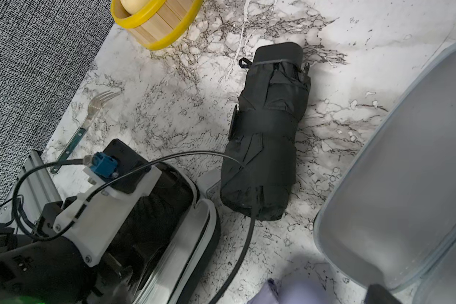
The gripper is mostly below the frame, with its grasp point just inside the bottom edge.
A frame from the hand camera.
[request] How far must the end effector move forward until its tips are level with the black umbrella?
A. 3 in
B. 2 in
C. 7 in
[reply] C.
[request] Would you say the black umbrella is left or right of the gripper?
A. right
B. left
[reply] A.
